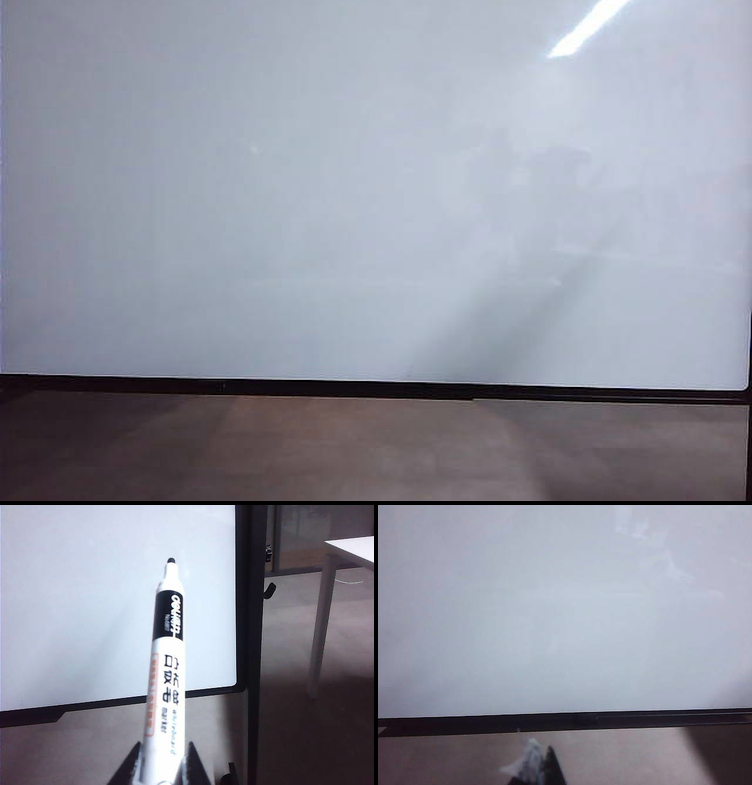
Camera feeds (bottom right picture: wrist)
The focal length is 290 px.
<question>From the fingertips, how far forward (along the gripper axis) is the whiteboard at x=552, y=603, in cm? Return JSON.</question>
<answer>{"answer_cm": 30.4}</answer>
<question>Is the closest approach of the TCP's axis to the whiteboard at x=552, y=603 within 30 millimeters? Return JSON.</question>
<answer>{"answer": false}</answer>
